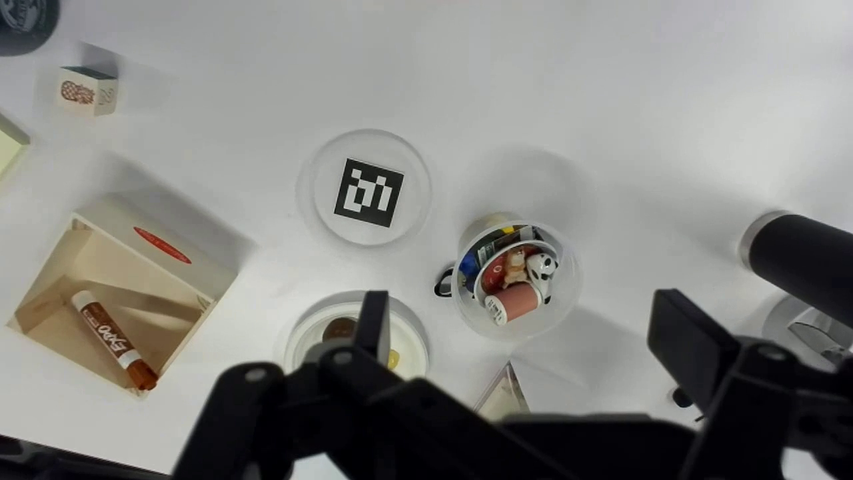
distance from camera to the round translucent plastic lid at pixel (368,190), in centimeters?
46.8 cm.

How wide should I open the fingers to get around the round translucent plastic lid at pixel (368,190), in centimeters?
12.5 cm.

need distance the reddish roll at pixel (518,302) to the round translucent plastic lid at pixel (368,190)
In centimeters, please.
17.6 cm.

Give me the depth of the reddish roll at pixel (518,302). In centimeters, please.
43.3 cm.

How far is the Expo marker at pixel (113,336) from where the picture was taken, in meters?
0.450 m.

